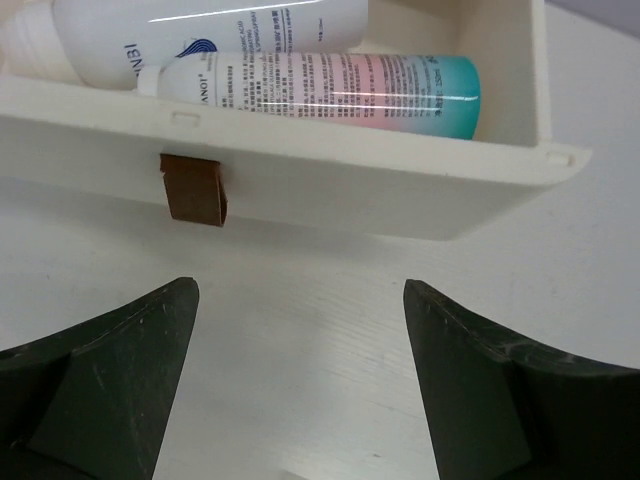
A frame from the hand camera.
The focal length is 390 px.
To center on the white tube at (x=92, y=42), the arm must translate left.
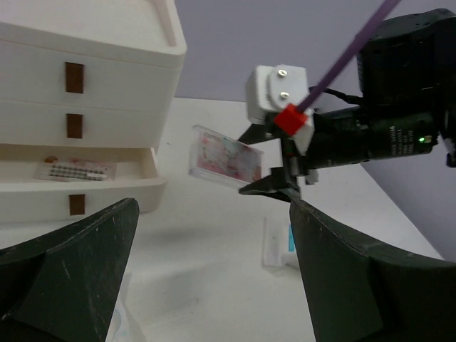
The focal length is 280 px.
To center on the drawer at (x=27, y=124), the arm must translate left.
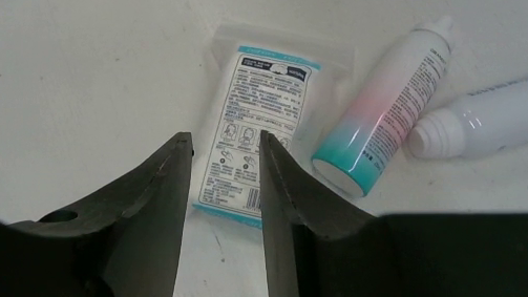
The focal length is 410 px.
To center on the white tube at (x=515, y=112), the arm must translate right.
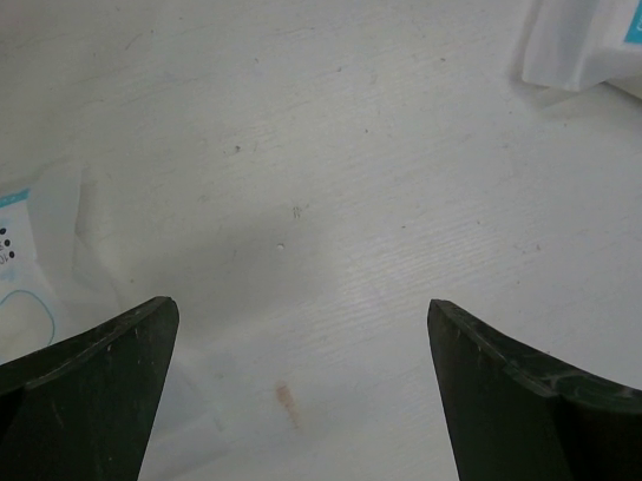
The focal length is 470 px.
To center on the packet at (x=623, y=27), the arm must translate right.
